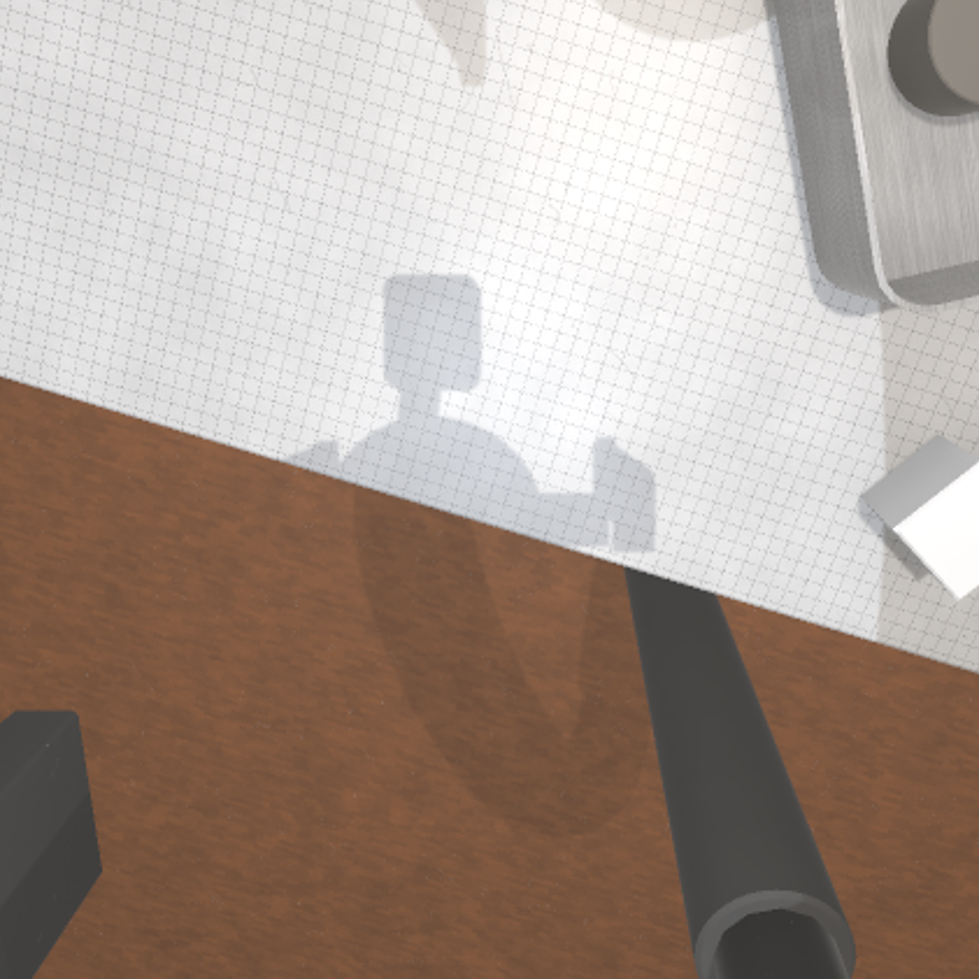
Lining the jaws up with the surface at (929, 56) requires a translation of 155 millimetres to the right and 118 millimetres up.
Counting only the direction the gripper points, the cube seen at (952, 515) is ahead of the jaw tips by 303 millimetres.
In the gripper's frame, the surface at (231, 154) sits relative to its pointing line, up or down, at 83 millimetres up.
Measured against the claw, the cube seen at (952, 515) lies right.
Taken left-right from the claw, the surface at (231, 154) is located 150 millimetres to the left.
Ignoring sideways offset, the surface at (231, 154) is ahead of the fingertips along the approach axis by 358 millimetres.
